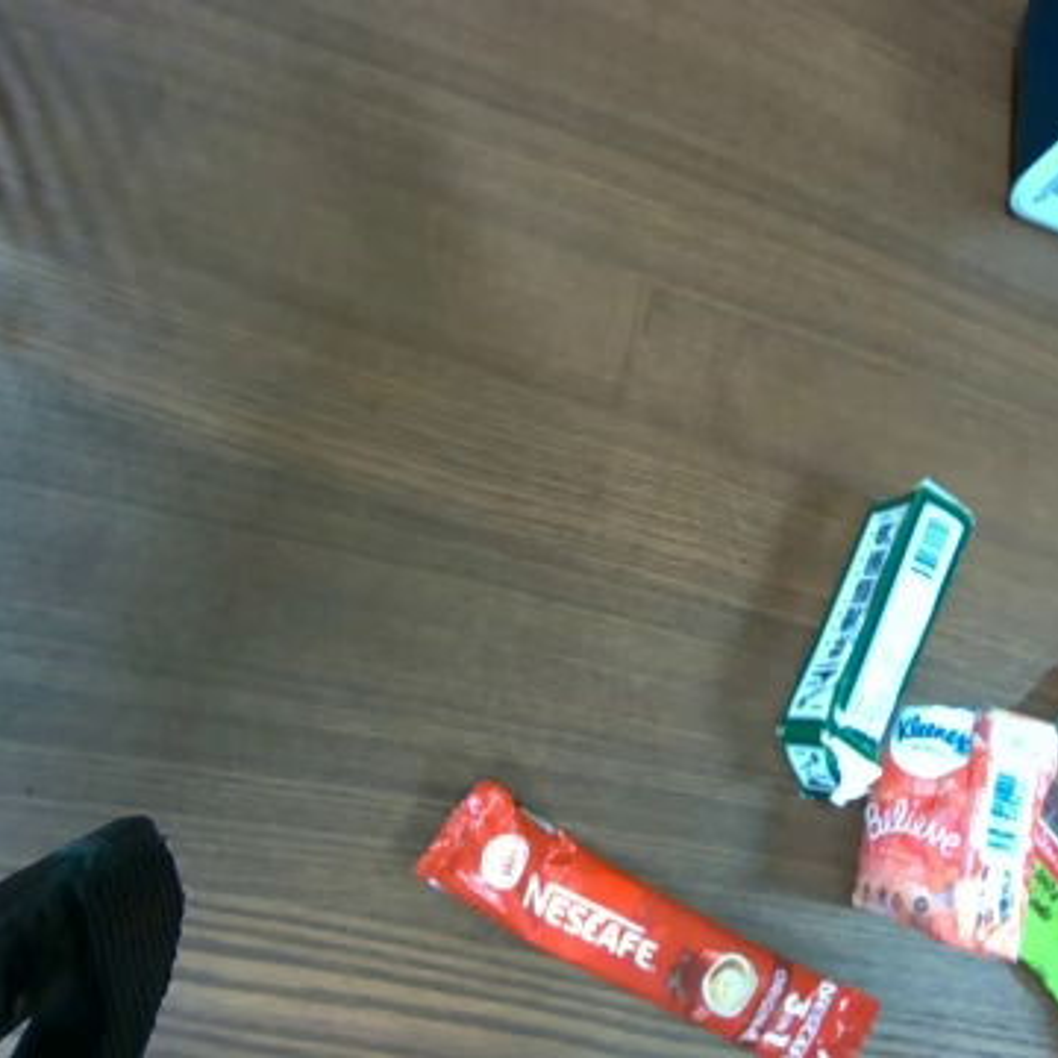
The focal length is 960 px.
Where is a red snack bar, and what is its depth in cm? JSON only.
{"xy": [512, 865], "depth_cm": 27.5}
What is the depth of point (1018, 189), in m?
0.398
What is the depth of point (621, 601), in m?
0.313
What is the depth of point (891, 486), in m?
0.360
